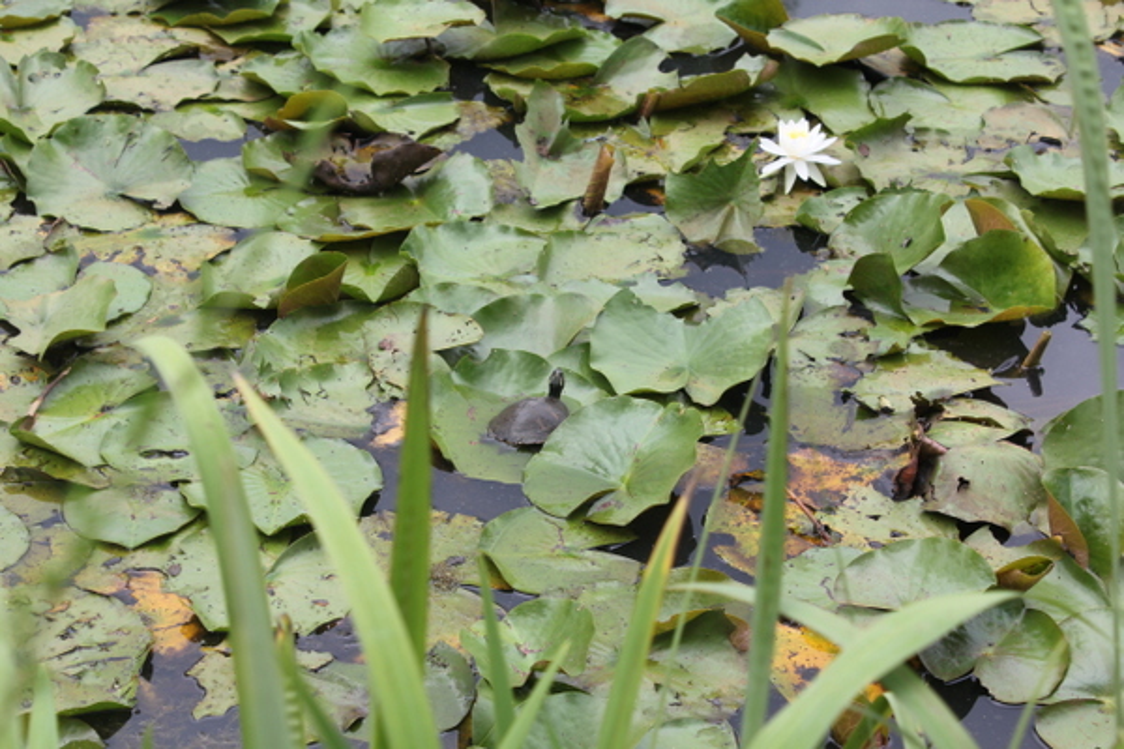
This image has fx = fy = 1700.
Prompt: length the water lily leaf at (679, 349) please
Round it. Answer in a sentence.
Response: It measures roughly 0.2 metres.

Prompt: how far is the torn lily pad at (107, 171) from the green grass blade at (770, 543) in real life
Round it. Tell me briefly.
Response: Around 1.3 metres, point to point.

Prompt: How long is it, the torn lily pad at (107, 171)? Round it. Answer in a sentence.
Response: I make the torn lily pad at (107, 171) about 0.2 metres.

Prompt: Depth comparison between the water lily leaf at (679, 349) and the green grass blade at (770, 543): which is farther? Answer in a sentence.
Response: It would be the water lily leaf.

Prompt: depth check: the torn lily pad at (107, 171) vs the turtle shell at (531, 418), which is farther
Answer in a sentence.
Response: The torn lily pad is farther.

